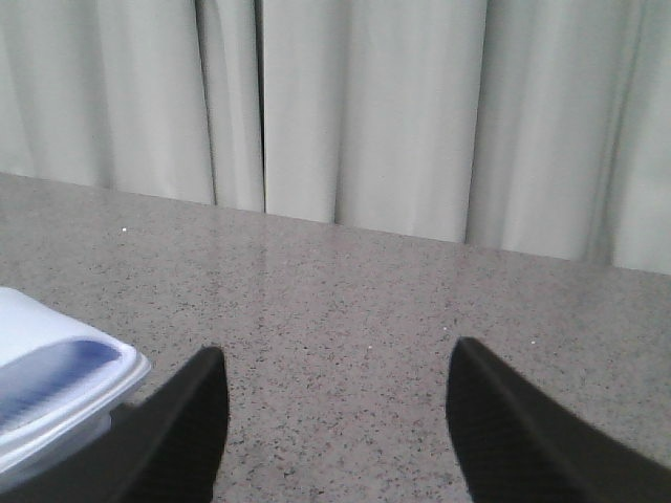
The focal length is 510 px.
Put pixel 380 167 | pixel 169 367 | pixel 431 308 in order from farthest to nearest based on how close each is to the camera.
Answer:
pixel 380 167, pixel 431 308, pixel 169 367

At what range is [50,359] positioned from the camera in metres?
0.249

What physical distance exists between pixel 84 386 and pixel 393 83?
0.489 metres

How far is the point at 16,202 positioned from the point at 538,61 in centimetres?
65.7

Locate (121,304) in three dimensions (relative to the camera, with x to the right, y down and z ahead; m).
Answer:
(-0.193, 0.057, 0.457)

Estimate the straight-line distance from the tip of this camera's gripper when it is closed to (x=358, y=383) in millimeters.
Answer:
269

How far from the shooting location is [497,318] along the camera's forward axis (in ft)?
1.553

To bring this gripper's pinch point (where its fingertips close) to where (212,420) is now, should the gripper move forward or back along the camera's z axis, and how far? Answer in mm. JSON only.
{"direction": "back", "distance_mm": 19}

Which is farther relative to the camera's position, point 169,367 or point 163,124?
point 163,124

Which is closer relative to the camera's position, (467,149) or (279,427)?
(279,427)

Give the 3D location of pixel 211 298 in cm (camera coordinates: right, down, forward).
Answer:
(-11.9, 5.3, 47.7)

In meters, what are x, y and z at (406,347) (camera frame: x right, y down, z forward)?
(0.055, 0.088, 0.422)

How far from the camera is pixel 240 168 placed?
681 millimetres

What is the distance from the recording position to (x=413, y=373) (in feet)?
1.280

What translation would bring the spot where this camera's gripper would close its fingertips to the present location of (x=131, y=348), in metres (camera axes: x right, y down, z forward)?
(-0.107, 0.023, 0.146)

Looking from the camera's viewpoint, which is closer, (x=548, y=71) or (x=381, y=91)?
(x=548, y=71)

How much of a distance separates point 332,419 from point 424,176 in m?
0.357

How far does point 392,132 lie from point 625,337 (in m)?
0.335

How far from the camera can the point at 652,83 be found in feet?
1.770

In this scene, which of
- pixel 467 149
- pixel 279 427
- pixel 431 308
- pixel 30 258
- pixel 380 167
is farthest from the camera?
pixel 380 167

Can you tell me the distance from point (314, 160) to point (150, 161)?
246 mm

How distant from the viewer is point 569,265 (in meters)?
0.593

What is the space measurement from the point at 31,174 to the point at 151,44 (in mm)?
289

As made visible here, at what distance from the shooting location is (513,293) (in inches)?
20.44

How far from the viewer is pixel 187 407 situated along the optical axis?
0.284ft

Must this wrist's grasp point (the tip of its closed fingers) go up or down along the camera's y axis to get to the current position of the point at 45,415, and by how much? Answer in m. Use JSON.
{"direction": "down", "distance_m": 0.040}

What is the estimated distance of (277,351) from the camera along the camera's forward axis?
0.405 m
